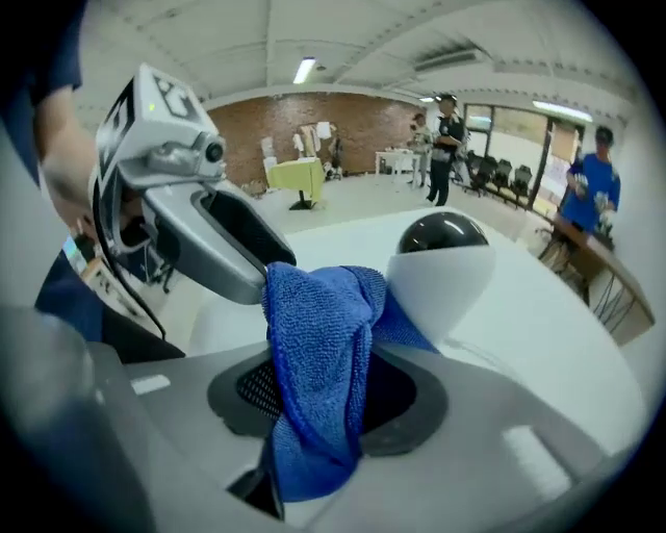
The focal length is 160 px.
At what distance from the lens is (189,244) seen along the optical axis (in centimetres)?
7.0

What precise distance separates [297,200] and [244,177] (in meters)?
1.967

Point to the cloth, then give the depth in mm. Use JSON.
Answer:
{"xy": [317, 333], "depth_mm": 71}

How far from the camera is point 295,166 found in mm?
1904

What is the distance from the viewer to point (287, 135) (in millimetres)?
3248

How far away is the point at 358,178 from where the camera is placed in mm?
3923

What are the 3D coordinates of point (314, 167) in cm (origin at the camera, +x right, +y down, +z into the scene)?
(-21.7, -130.5, 200.2)

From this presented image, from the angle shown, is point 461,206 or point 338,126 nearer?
point 461,206

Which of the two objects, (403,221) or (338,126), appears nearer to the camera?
(403,221)

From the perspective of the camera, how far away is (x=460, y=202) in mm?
2416

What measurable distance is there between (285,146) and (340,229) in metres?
4.325

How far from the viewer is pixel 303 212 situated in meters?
2.396

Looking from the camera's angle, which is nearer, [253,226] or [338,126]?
[253,226]

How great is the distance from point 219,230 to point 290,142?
4515mm

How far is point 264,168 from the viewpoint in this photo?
11.557 feet

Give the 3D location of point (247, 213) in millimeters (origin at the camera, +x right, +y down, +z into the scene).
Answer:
(-80, -45, 138)

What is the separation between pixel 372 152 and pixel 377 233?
16.239ft

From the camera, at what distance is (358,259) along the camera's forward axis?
0.244 m
